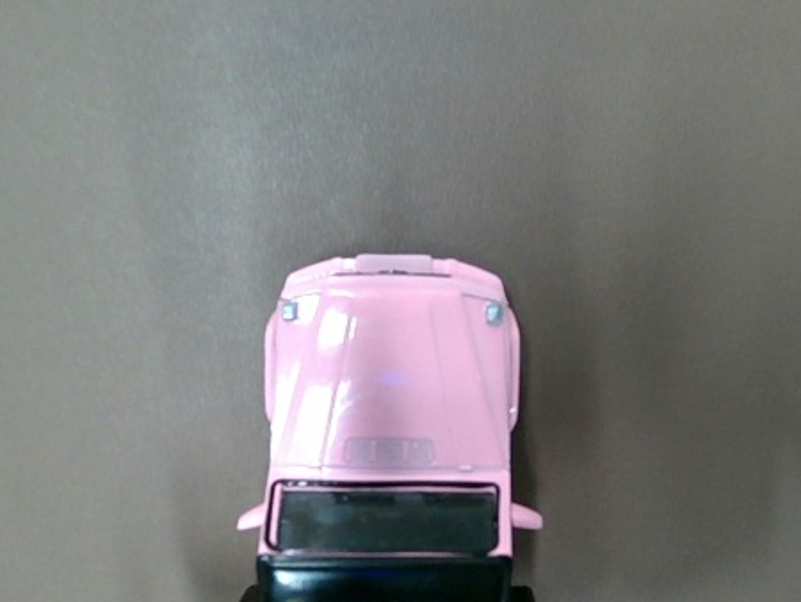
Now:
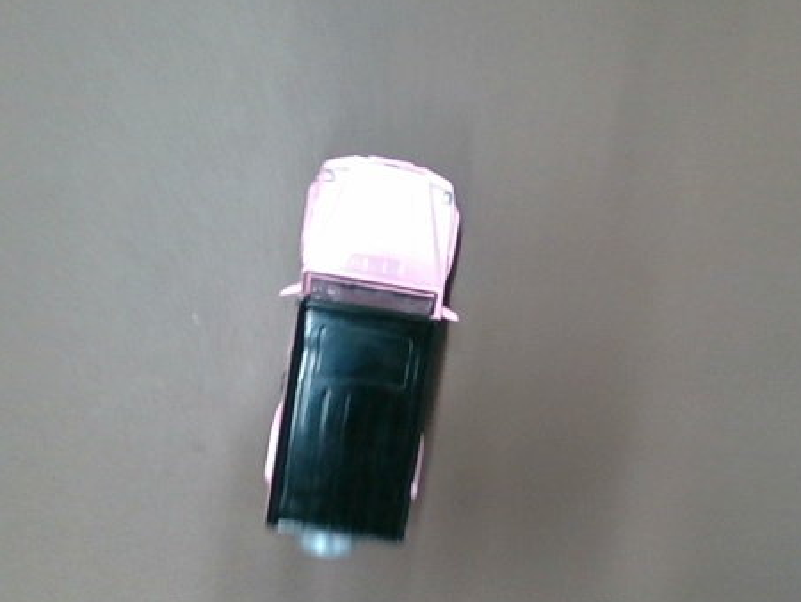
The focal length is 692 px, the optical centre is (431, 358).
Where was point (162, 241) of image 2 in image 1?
out of view
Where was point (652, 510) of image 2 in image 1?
out of view
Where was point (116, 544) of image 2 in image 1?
out of view
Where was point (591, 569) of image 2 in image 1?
out of view
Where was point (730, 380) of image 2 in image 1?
out of view
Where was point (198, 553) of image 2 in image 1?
out of view
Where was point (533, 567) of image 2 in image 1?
out of view
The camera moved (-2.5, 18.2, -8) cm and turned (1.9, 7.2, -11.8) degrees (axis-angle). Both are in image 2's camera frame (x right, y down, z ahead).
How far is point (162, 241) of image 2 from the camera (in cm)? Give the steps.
In image 1: out of view, so can't triangulate
Estimated depth ≈ 23.8 cm
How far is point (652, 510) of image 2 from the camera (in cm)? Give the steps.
In image 1: out of view, so can't triangulate
Estimated depth ≈ 26.4 cm
